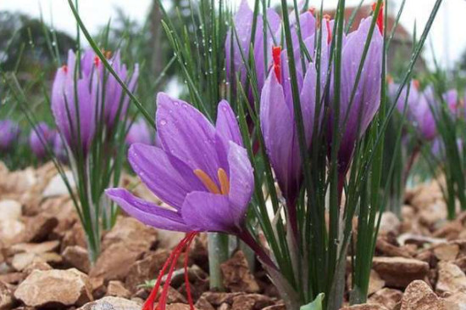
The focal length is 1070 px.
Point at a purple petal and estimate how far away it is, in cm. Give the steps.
Position in the image: (187, 135)
Edges: (157, 96), (216, 178)
Apparent size = sqrt((216 - 157)**2 + (178 - 96)**2) = 101 px
Physical size ~ 3.0 cm
Distance from the camera = focal length * physical size / apparent size = 1070 * 3.0 / 101 = 31.8 cm
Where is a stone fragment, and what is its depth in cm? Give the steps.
Position in the image: (54, 289)
Edges: (14, 291), (91, 287)
Apparent size = sqrt((91 - 14)**2 + (291 - 287)**2) = 77 px
Physical size ~ 2.8 cm
Distance from the camera = focal length * physical size / apparent size = 1070 * 2.8 / 77 = 38.9 cm
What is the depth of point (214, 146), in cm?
31.0
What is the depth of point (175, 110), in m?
0.312
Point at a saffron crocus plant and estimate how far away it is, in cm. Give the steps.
Position in the image: (92, 135)
Edges: (89, 50), (94, 261)
Apparent size = sqrt((94 - 89)**2 + (261 - 50)**2) = 211 px
Physical size ~ 9.3 cm
Distance from the camera = focal length * physical size / apparent size = 1070 * 9.3 / 211 = 47.2 cm
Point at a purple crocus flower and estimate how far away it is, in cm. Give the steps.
Position in the image: (363, 92)
Edges: (341, 188), (369, 17)
Apparent size = sqrt((369 - 341)**2 + (188 - 17)**2) = 173 px
Physical size ~ 5.2 cm
Distance from the camera = focal length * physical size / apparent size = 1070 * 5.2 / 173 = 32.2 cm
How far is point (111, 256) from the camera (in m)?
0.449
